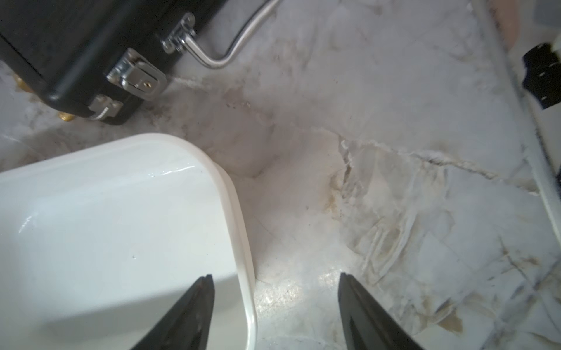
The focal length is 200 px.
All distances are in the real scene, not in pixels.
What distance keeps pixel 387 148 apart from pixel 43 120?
0.33 metres

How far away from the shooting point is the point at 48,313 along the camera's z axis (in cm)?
19.2

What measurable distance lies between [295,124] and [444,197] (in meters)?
0.15

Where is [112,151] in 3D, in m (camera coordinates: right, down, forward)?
(-0.100, -0.013, 0.120)

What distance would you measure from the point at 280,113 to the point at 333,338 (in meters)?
0.20

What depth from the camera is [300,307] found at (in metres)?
0.18

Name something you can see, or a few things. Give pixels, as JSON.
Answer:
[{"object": "storage box", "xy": [242, 239]}]

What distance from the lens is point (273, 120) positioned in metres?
0.18

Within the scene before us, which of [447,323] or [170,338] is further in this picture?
[447,323]

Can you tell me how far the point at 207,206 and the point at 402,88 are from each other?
0.20m

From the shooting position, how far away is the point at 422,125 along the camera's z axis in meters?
0.17

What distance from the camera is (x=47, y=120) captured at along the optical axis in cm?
19.1

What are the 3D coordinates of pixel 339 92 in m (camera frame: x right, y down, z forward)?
(0.057, -0.069, 0.179)

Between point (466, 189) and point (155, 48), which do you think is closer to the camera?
point (155, 48)

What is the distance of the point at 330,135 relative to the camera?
0.18 m

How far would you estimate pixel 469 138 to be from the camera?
0.569 ft

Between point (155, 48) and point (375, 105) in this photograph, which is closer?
point (155, 48)

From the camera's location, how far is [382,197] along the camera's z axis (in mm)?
176
